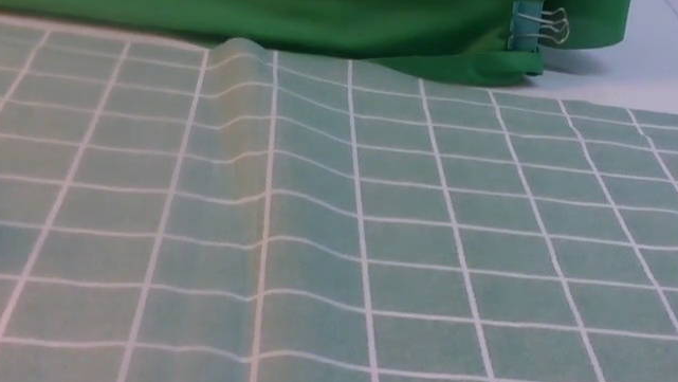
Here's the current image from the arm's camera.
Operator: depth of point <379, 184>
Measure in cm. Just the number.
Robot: 51.1
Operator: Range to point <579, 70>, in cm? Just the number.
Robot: 69.2
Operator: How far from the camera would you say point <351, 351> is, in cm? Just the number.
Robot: 38.1
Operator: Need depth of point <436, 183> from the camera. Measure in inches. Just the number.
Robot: 20.5
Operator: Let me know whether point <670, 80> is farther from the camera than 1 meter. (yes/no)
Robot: No
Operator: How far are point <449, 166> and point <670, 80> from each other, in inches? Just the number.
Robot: 9.8
